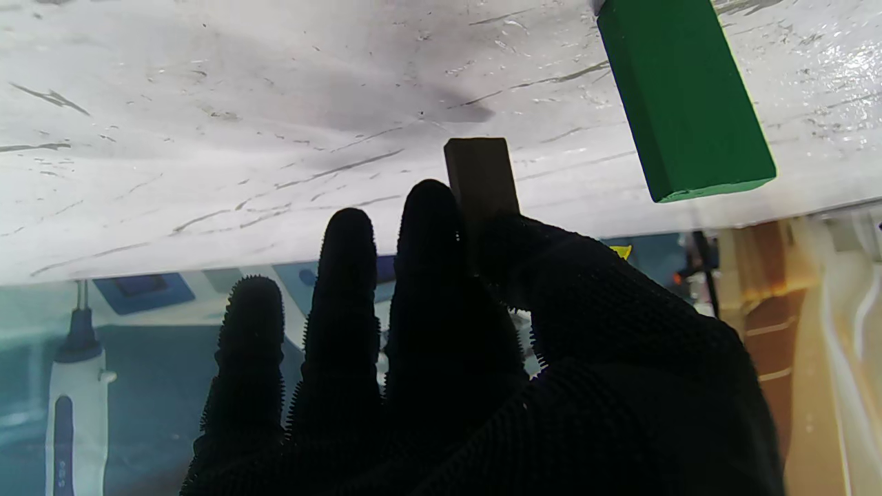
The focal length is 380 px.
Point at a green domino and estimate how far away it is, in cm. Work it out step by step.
Location: (699, 140)
Opposite edges: (626, 111), (739, 75)
Apparent size = √((739 − 626)² + (111 − 75)²) = 119 px
Physical size ≈ 2.2 cm
Depth = focal length × physical size ÷ apparent size = 380 × 2.2 ÷ 119 = 7.0 cm
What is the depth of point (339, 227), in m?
0.120
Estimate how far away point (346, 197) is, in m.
0.184
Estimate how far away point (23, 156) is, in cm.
10.4
